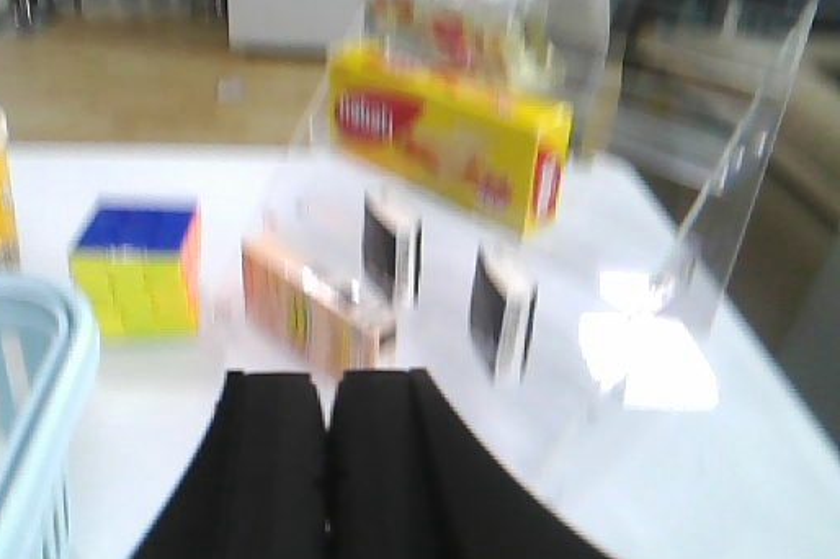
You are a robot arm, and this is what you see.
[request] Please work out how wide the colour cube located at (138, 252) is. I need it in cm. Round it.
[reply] Approximately 10 centimeters
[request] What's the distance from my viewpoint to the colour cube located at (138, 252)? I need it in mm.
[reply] Approximately 624 millimeters
